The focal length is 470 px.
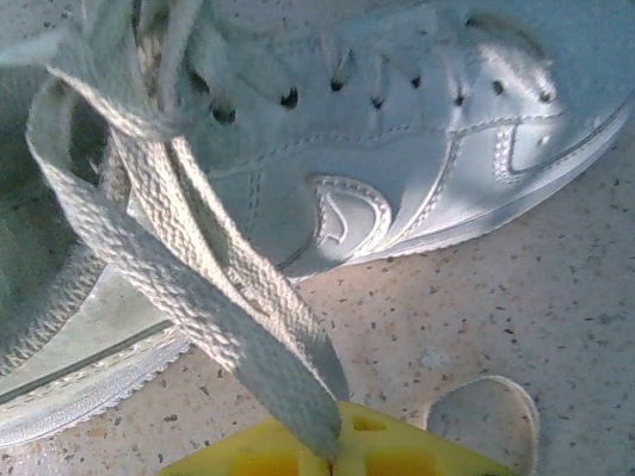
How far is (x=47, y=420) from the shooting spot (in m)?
0.126

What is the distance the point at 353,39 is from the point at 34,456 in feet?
0.534

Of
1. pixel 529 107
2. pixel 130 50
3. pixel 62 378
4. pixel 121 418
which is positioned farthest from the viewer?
pixel 121 418

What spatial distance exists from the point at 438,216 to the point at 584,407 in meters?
0.097

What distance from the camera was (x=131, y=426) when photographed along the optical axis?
6.21 inches

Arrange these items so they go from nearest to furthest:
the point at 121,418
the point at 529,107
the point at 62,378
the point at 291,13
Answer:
1. the point at 62,378
2. the point at 529,107
3. the point at 121,418
4. the point at 291,13

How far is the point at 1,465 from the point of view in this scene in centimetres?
15.2

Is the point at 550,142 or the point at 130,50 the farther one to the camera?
the point at 550,142

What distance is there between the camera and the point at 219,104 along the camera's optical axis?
0.267 feet

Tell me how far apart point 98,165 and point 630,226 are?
20.2 cm

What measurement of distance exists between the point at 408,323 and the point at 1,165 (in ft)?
0.439

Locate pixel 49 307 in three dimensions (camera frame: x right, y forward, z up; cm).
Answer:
(-4.7, 8.2, -1.2)

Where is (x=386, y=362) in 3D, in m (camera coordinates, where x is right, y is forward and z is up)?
(0.025, 0.169, -0.045)

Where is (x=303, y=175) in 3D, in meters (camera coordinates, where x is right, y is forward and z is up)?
(-0.003, 0.098, 0.013)

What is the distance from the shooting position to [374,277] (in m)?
0.179

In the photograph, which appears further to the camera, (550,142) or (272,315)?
(550,142)

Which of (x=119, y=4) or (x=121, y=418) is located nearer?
(x=119, y=4)

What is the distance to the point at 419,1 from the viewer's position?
22.2 centimetres

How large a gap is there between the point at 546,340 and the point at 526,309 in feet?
0.044

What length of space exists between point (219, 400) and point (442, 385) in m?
0.080

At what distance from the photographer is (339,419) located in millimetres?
71

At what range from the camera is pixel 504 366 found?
17.0cm

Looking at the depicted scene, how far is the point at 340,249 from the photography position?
0.123 m
